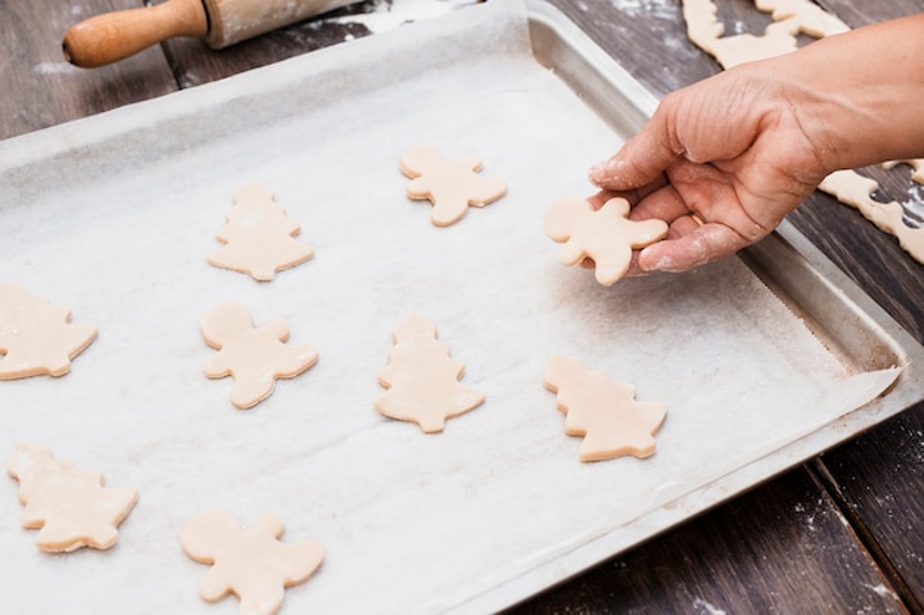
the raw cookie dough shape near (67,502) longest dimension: 7 cm.
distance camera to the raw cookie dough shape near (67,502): 77 cm.
